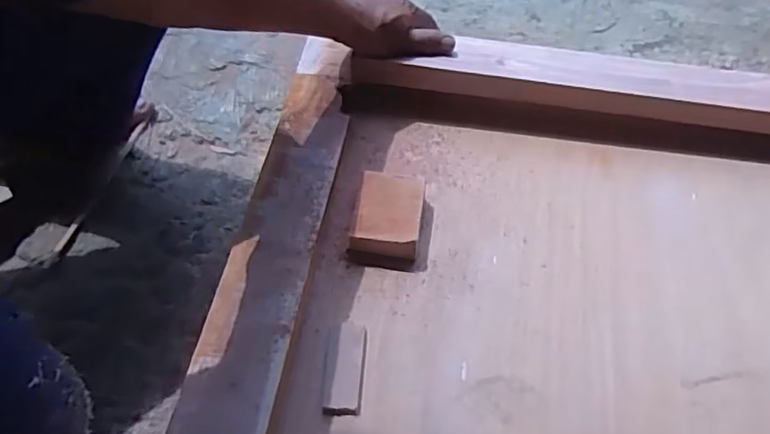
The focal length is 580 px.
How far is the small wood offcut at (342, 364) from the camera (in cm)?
50.1
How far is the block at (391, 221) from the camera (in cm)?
58.0
